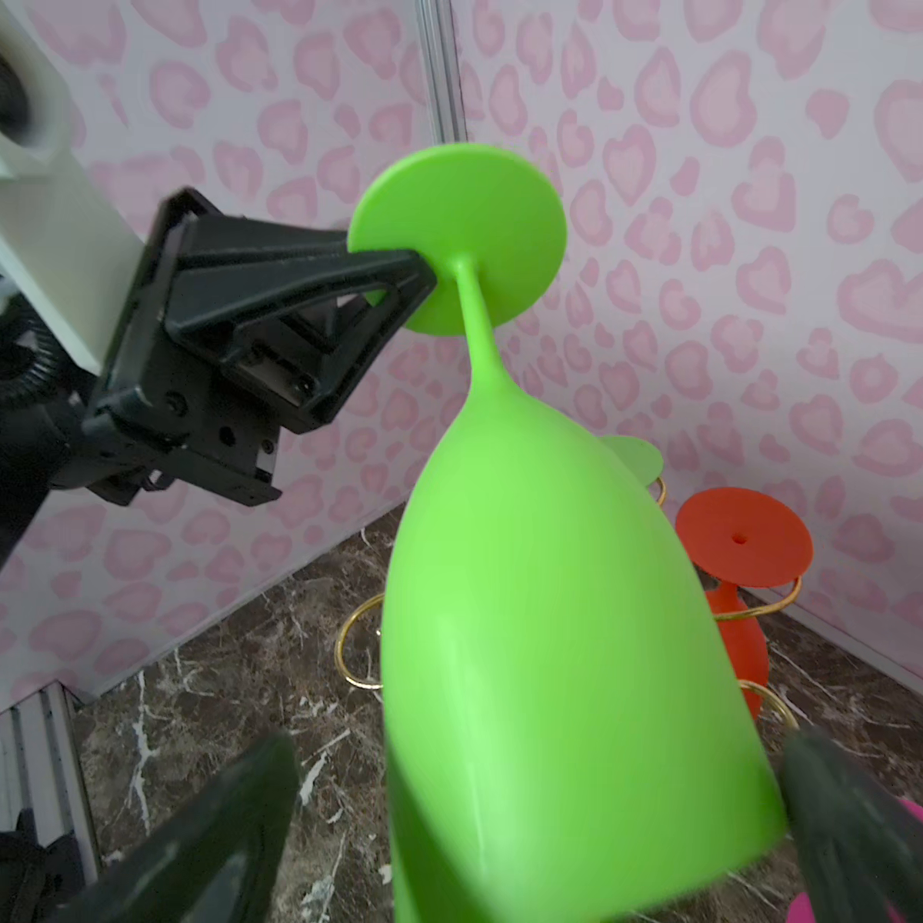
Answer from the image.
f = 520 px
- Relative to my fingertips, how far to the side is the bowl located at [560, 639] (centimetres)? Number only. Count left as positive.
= -0.5
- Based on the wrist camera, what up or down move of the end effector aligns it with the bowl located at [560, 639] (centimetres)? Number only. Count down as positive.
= -2.4
